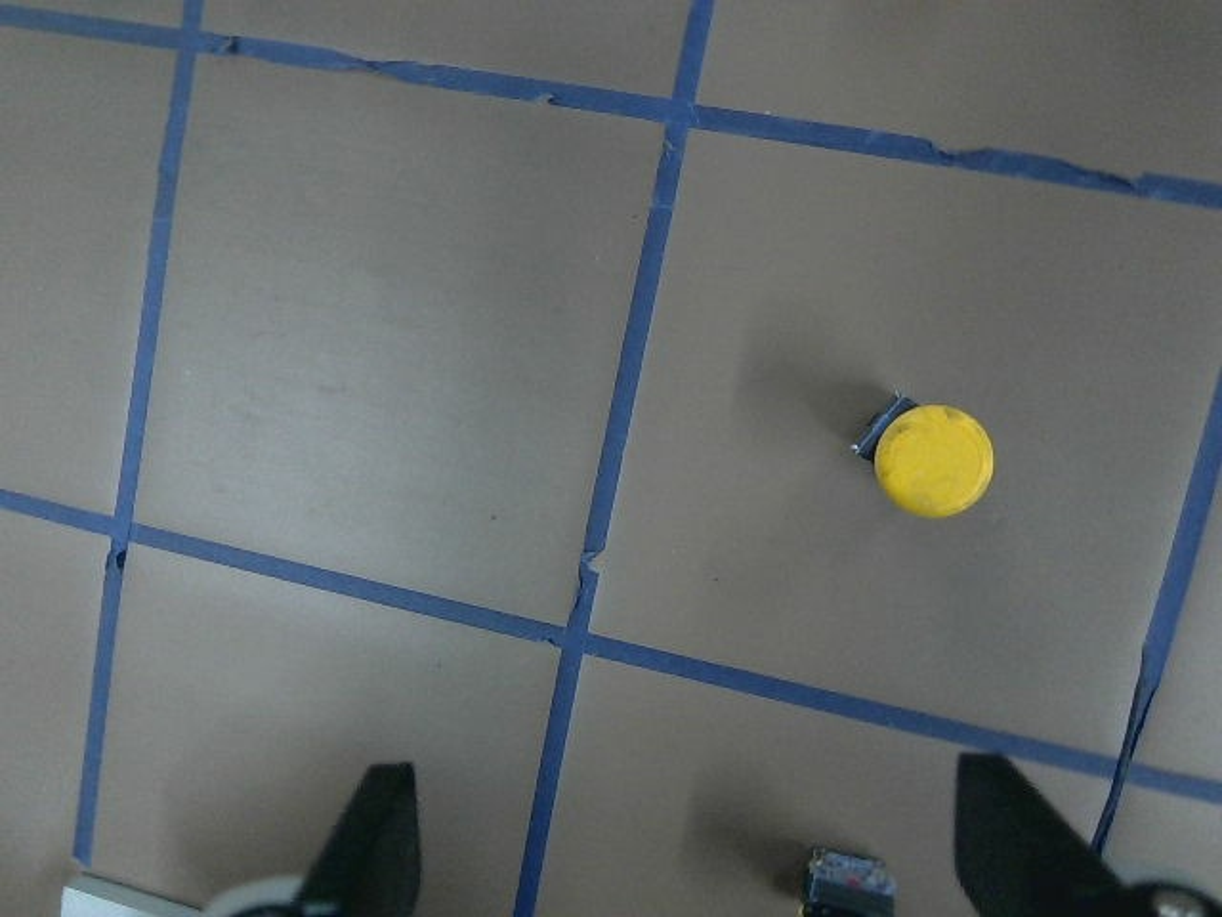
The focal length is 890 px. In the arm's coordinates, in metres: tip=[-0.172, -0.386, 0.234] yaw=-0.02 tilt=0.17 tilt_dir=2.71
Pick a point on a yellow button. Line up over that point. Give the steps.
Yellow button: pixel (936, 453)
Where the gripper would land: (732, 567)
Error right in the image ≈ 0.074 m
Error up in the image ≈ 0.052 m
Image right, in the arm's axes = (cos(yaw), sin(yaw)) = (cos(-0.02), sin(-0.02)) = (1.000, -0.020)
Image up, in the arm's axes = (-sin(yaw), cos(yaw)) = (0.020, 1.000)
Move = error right · image right + error up · image up = 0.074 · (1.000, -0.020) + 0.052 · (0.020, 1.000) = (0.075, 0.051) m
Target = tip + move = (-0.172, -0.386) + (0.075, 0.051) = (-0.097, -0.335) m
Distance to move = √(0.075² + 0.051²) = 0.091 m
Already lined up (within 0.02 m)? 0.091 ≥ 0.02, so no
